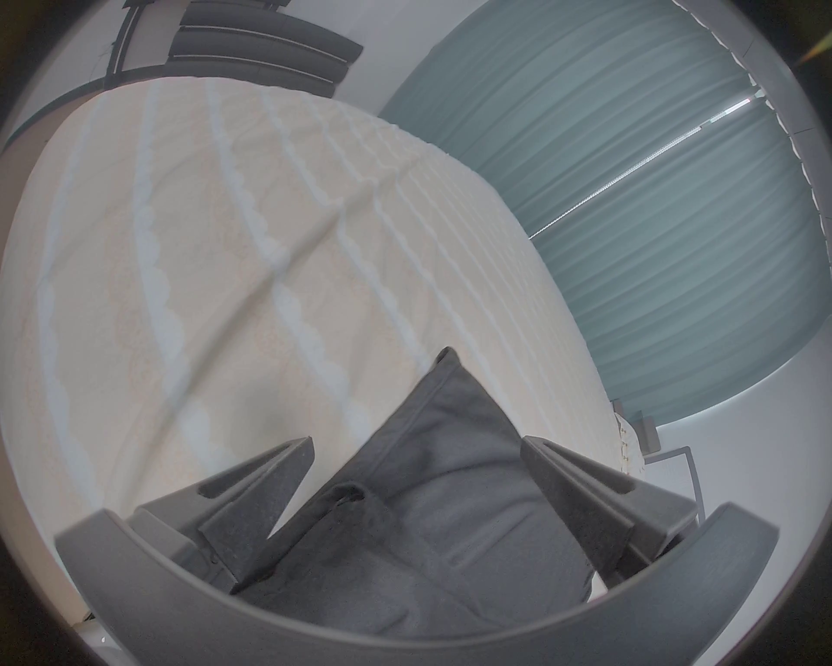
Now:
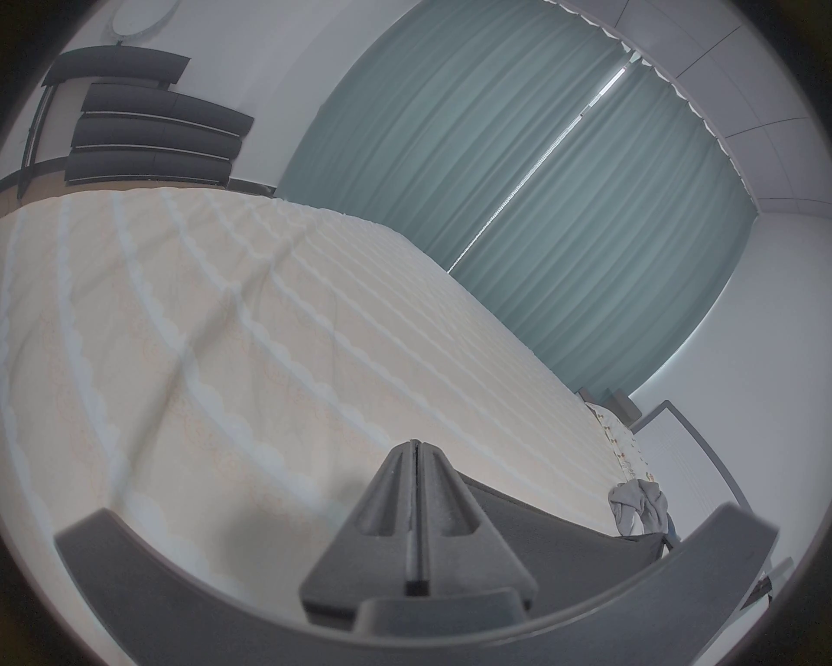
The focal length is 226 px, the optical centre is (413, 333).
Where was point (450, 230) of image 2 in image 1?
[543, 197]
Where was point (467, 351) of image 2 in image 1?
[533, 306]
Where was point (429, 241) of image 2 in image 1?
[519, 202]
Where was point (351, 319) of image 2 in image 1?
[450, 239]
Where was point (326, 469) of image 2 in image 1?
[422, 326]
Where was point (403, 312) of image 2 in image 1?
[489, 252]
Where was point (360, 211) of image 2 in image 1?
[457, 156]
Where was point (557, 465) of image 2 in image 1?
[575, 435]
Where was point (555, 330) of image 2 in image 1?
[615, 331]
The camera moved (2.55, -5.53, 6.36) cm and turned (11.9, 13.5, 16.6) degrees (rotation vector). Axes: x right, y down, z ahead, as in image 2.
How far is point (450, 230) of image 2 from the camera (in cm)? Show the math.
Same point in image 1: (543, 197)
Lens distortion: too large to triangulate
Estimated depth: about 135.0 cm
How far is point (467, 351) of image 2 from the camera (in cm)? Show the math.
Same point in image 1: (533, 306)
Lens distortion: too large to triangulate
Estimated depth: about 48.3 cm
